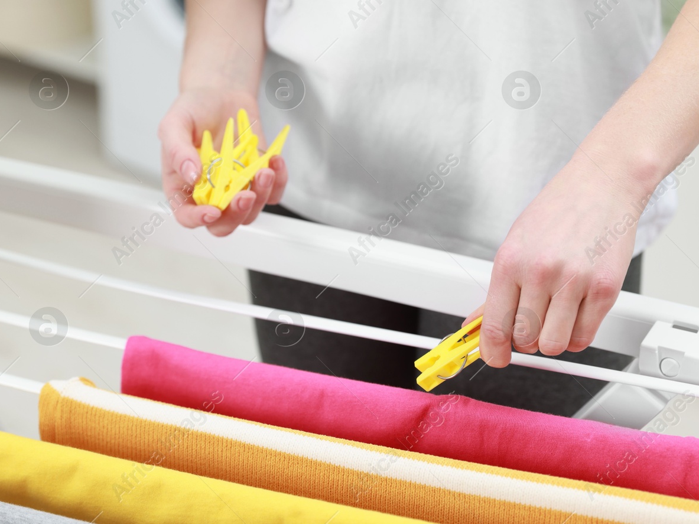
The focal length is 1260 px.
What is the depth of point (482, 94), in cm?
94.8
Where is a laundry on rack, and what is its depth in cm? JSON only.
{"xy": [423, 421], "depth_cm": 74.3}
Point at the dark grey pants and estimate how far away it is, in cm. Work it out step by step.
Location: (403, 357)
Edge pixels: (255, 303), (604, 382)
Size in the image = sqrt((604 - 255)^2 + (382 - 303)^2) = 358 px
True size: about 29.6 cm
Depth = focal length * true size / size in the image = 1260 * 29.6 / 358 = 104.2 cm
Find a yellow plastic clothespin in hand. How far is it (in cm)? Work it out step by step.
Location: (231, 162)
Edge pixels: (197, 202), (286, 125)
Size in the image = sqrt((286 - 197)^2 + (202 - 125)^2) = 118 px
True size: about 8.4 cm
Depth = focal length * true size / size in the image = 1260 * 8.4 / 118 = 89.7 cm
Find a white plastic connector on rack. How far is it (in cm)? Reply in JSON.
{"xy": [682, 354], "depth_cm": 75.8}
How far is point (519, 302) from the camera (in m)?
0.730
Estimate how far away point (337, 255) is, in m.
0.846
